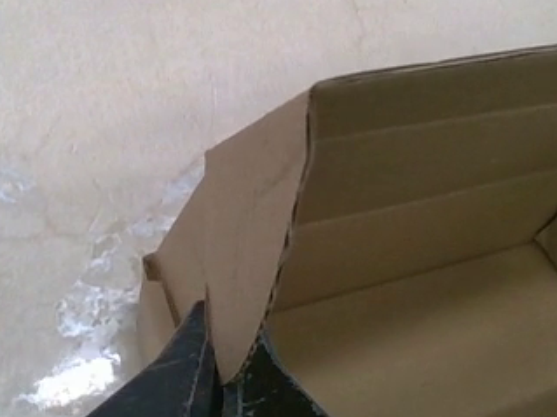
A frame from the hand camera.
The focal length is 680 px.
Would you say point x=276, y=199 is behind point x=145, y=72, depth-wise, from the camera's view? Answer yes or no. No
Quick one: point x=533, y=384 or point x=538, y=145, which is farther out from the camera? Point x=533, y=384
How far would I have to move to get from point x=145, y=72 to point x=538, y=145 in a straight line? Around 6.3 inches
